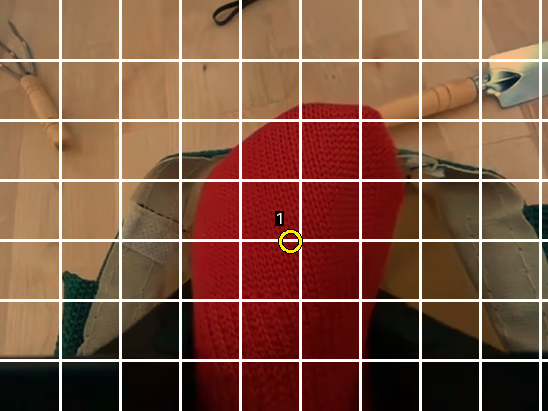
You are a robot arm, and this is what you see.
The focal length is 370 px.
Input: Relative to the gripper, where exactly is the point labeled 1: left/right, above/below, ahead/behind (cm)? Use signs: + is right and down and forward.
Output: 0.1, -2.7, -3.6
